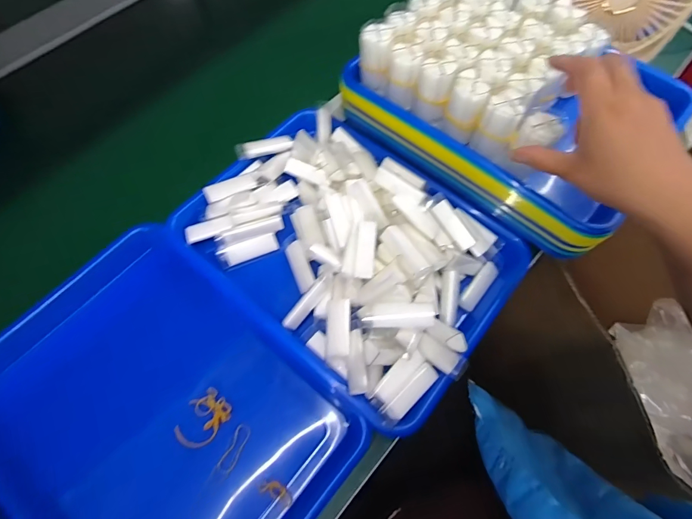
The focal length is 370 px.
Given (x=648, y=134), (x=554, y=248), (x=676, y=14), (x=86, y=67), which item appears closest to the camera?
(x=648, y=134)

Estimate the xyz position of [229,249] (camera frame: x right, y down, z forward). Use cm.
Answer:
(-12.7, -1.0, 39.7)

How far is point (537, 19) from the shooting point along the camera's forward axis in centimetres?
39.1

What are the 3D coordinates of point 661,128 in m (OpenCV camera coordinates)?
(0.225, -0.093, 0.260)

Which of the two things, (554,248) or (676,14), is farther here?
(676,14)

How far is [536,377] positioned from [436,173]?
0.323m

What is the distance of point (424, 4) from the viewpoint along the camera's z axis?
1.295 ft

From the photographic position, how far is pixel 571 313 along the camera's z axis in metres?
0.471

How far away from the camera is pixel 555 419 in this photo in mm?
486

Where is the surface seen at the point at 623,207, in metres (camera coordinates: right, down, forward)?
(0.209, -0.040, 0.276)

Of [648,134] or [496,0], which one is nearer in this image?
[648,134]

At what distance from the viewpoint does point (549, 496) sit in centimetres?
27.1

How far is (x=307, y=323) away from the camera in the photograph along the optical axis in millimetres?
373

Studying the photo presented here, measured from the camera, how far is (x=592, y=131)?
27.0 cm

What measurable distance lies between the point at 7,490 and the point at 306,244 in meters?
0.326

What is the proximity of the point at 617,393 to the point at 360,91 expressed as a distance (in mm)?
459

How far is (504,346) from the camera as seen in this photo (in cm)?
54.5

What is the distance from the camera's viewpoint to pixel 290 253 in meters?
0.405

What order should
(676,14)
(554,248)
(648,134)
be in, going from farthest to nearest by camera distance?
(676,14) > (554,248) > (648,134)

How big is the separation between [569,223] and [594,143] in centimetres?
9.6

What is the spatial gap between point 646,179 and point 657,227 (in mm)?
36

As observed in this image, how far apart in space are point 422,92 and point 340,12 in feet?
2.799

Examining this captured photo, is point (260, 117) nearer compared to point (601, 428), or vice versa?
point (601, 428)
